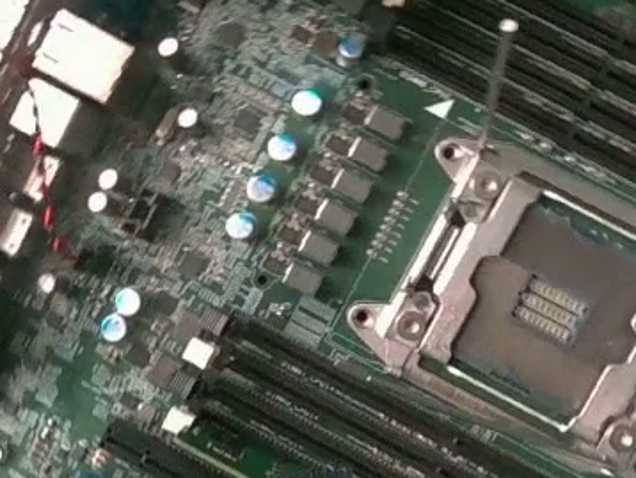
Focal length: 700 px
**Question:** Quick one: depth of the surface at column 549, row 452 in millimeters? Tell me briefly.
**Answer:** Maybe 210 mm.

**Question:** What's the distance from my viewpoint to the surface at column 585, row 318 in millimeters? Answer in a sentence.
**Answer:** It's roughly 210 mm from the lens.

**Question:** Are the camera and the surface at column 235, row 336 more than 400 mm apart?
**Answer:** No

